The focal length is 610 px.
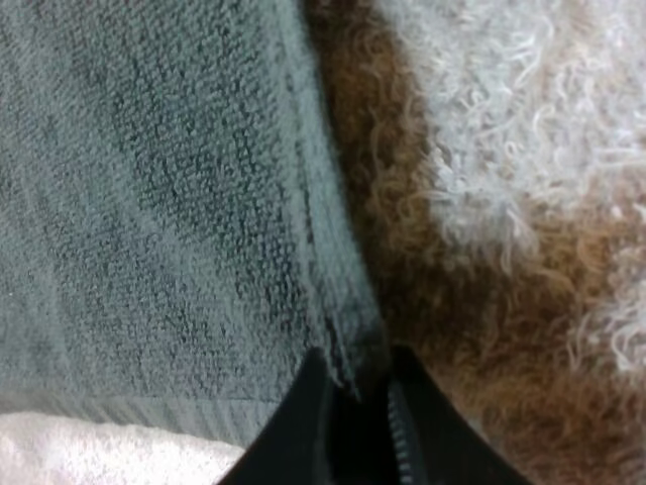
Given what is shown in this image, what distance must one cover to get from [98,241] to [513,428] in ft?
0.379

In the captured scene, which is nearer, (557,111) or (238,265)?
(557,111)

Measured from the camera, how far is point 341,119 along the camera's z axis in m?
0.112

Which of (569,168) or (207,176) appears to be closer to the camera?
(569,168)

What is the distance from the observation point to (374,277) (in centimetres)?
11.2

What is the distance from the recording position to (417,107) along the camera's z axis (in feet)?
0.377

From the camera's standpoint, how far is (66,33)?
15.2 centimetres

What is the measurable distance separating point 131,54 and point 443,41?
0.071 metres

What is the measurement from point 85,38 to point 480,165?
0.100 metres

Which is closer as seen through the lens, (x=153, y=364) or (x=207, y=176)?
(x=207, y=176)

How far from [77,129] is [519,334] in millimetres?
118

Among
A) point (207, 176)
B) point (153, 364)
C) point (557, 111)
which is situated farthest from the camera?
point (153, 364)

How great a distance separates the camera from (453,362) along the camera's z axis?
111 mm

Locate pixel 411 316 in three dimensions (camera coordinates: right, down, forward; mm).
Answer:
(15, 12, 112)

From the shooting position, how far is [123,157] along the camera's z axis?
150 mm

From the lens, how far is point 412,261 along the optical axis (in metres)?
0.110

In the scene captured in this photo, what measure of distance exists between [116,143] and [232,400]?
0.068 m

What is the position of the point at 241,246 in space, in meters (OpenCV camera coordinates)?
(-0.019, -0.001, 0.134)

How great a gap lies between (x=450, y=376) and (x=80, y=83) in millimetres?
113

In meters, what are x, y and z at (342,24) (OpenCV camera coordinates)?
(0.002, -0.043, 0.117)

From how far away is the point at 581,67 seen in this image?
3.81 inches

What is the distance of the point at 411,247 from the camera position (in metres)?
0.112

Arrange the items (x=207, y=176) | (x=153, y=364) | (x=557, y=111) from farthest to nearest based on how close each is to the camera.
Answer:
1. (x=153, y=364)
2. (x=207, y=176)
3. (x=557, y=111)
